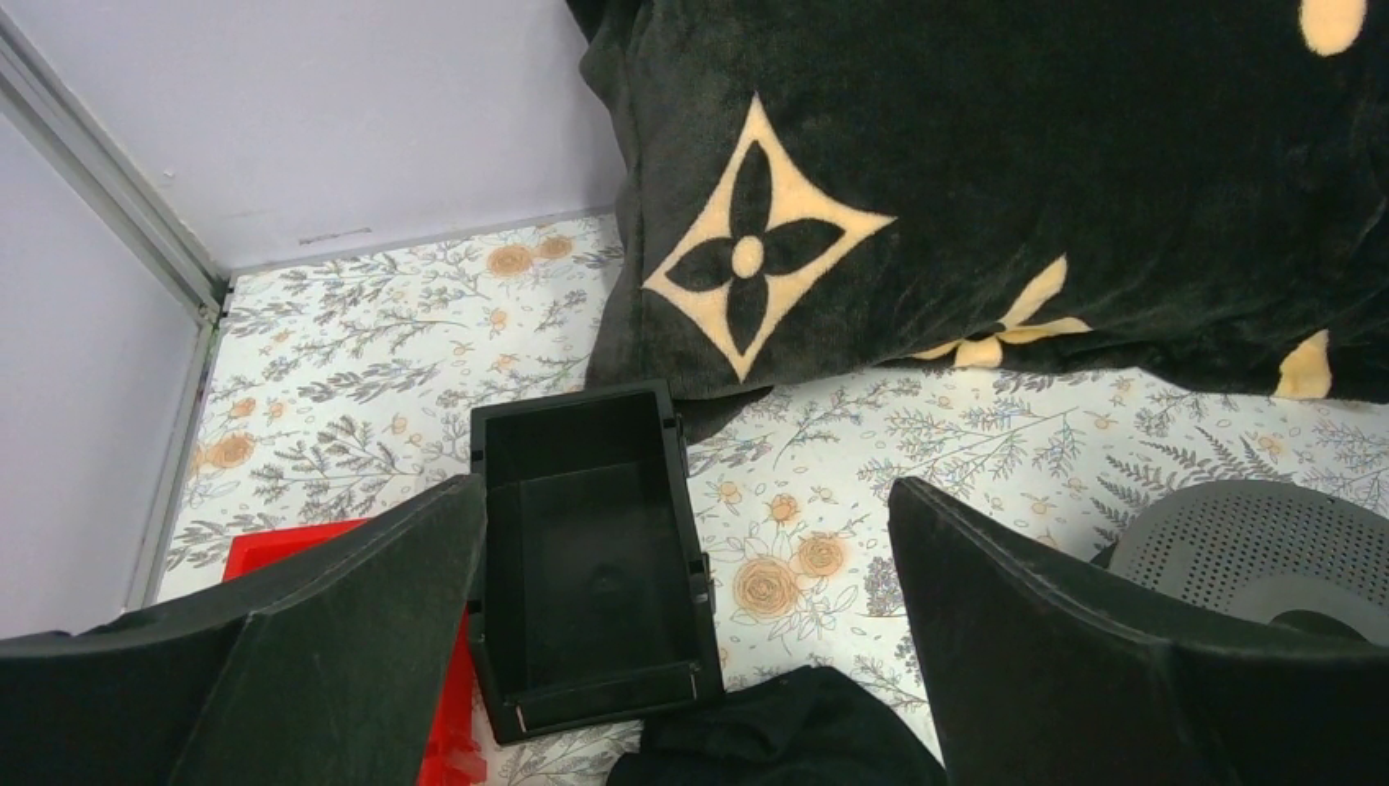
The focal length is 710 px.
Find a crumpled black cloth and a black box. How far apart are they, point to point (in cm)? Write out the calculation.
Crumpled black cloth: at (787, 739), depth ≈ 33.6 cm
Black box: at (590, 555), depth ≈ 44.3 cm
Difference across the image ≈ 12.8 cm
Depth difference = 44.3 − 33.6 = 10.7 cm
Distance = √(difference across the image² + depth difference²) = √(12.8² + 10.7²) = 16.7 cm
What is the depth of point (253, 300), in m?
0.59
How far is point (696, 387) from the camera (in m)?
0.46
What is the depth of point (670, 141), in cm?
43.7
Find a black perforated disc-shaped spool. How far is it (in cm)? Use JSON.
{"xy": [1245, 534], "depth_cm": 36.7}
